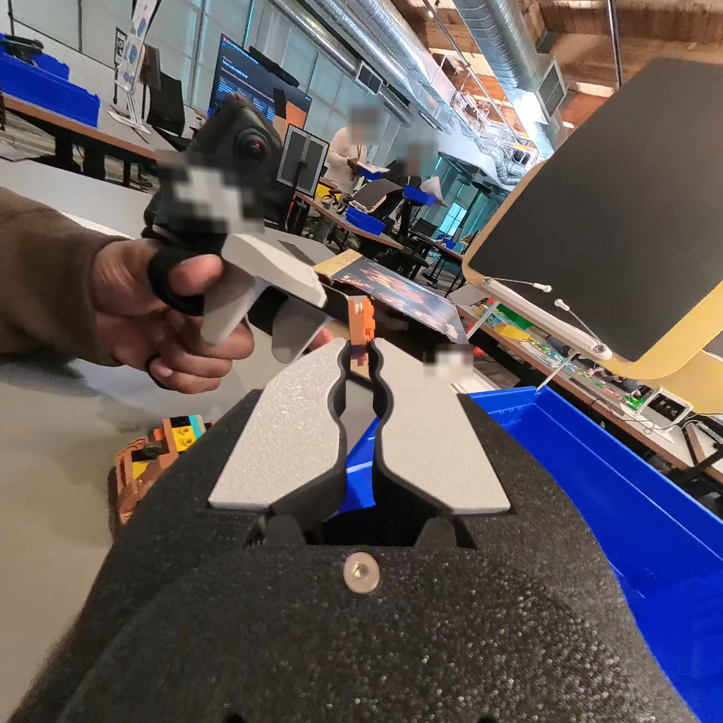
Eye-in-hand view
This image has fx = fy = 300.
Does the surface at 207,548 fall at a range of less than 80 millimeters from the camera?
yes

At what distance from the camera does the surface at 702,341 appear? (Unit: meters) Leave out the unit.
0.371

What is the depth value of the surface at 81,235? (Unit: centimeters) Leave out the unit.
18.8

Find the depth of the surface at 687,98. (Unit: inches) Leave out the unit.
17.3

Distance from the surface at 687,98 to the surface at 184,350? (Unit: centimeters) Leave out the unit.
73.8

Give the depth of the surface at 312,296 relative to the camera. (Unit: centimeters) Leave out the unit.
13.8

